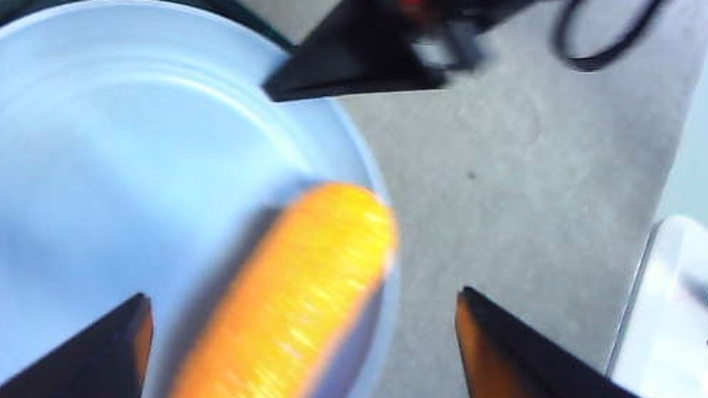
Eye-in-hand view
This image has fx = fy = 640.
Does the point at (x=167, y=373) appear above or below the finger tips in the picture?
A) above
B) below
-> B
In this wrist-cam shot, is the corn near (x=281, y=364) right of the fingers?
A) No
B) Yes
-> A
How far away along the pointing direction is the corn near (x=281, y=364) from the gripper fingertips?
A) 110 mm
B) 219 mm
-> A
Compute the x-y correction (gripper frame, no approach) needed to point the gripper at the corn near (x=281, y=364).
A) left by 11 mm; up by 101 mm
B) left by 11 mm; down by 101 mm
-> B
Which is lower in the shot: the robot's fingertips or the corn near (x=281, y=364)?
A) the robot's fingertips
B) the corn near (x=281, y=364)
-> B
